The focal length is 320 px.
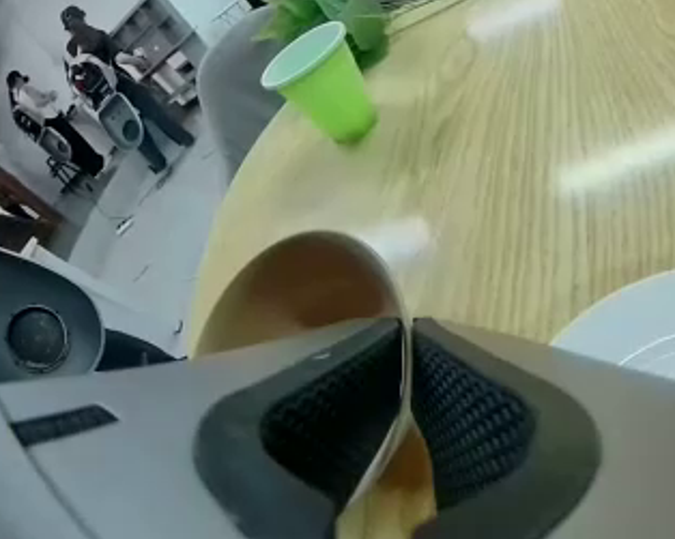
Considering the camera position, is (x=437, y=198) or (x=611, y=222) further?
(x=437, y=198)

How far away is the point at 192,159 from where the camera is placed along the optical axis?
2.678 meters

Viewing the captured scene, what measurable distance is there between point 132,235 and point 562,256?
3.218 m

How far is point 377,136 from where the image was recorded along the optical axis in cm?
24.4

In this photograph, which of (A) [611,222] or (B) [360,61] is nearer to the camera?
(A) [611,222]

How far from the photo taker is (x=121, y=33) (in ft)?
9.127

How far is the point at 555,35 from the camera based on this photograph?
0.168 metres

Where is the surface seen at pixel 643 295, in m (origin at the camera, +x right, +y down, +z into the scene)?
(0.119, 0.020, 0.099)

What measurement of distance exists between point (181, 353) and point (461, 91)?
1722 millimetres

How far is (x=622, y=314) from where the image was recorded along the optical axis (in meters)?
0.103

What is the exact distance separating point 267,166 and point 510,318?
0.273 metres

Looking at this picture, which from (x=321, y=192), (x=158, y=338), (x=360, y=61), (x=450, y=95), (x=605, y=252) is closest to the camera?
(x=605, y=252)

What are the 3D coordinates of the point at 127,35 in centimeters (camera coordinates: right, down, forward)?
(-250.6, -233.2, 280.8)

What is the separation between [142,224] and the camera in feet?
8.810

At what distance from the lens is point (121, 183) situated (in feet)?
10.248

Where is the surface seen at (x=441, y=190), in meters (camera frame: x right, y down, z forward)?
(0.063, -0.046, 0.186)

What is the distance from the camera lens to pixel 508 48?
19.3cm

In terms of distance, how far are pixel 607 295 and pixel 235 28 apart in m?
0.713

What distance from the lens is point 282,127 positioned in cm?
35.0

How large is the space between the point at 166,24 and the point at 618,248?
13.564ft

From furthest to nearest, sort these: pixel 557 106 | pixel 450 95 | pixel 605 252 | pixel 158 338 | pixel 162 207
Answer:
pixel 162 207 > pixel 158 338 > pixel 450 95 > pixel 557 106 > pixel 605 252

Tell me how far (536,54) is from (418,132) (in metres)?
0.113

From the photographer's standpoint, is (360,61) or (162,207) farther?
(162,207)
